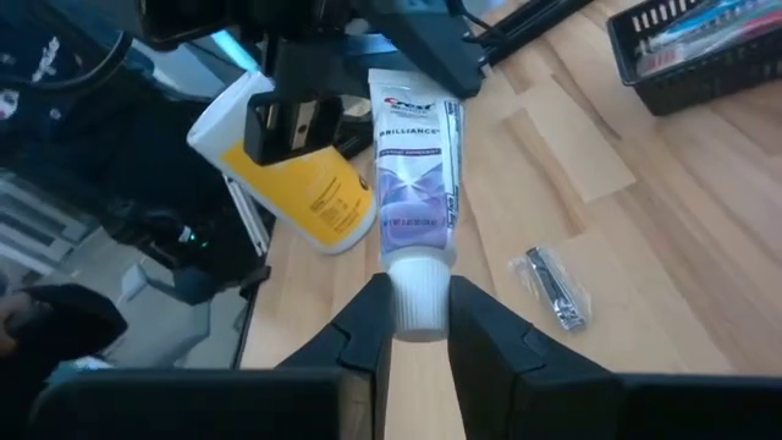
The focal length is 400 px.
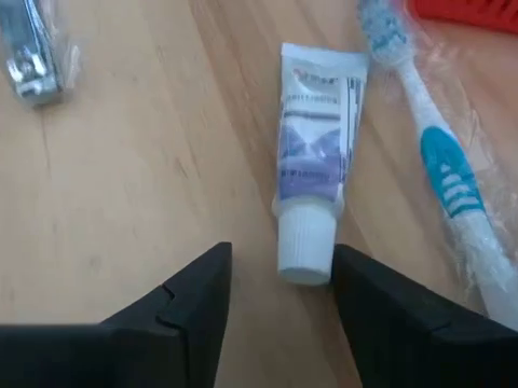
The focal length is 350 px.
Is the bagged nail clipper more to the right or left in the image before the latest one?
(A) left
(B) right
(B)
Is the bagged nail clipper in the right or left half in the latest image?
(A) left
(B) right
(A)
